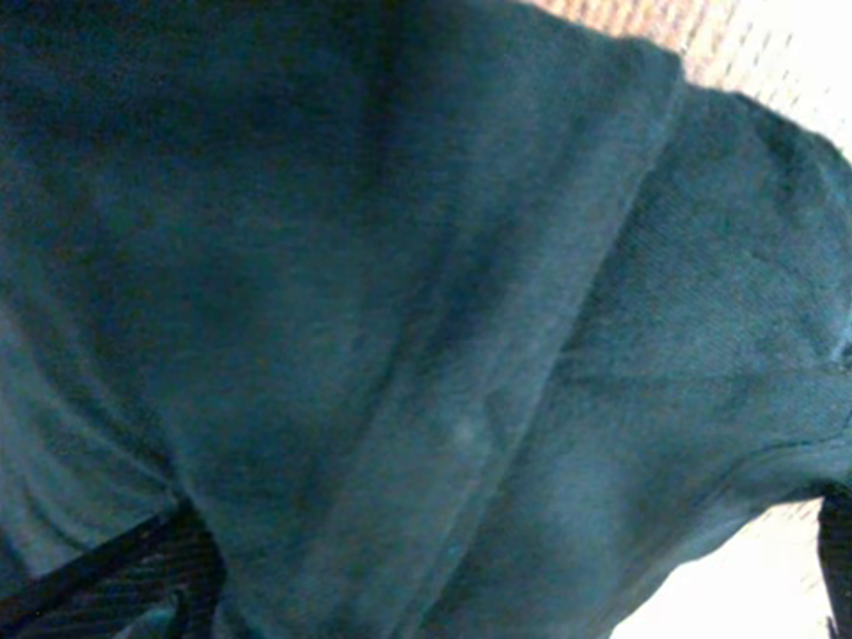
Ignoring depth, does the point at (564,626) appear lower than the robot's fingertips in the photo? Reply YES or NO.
YES.
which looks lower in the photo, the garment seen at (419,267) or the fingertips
The fingertips.
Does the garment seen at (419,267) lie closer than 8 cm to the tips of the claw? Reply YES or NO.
YES.
